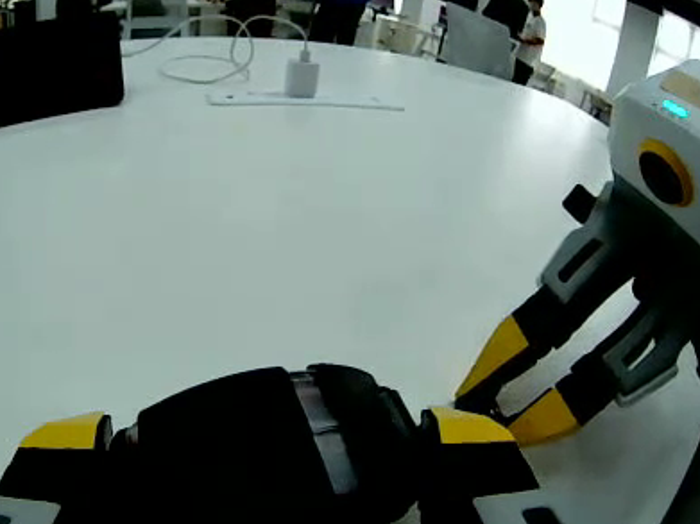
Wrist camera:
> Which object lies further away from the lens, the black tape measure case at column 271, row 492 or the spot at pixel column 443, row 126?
The spot at pixel column 443, row 126 lies farther out.
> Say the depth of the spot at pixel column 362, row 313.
It's 21.4 centimetres away.
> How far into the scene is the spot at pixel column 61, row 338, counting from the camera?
It's roughly 14.7 centimetres from the lens.
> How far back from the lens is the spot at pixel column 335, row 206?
Around 29.3 centimetres.
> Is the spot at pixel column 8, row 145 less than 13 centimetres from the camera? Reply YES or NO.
NO
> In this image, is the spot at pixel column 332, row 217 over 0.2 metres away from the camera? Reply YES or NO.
YES
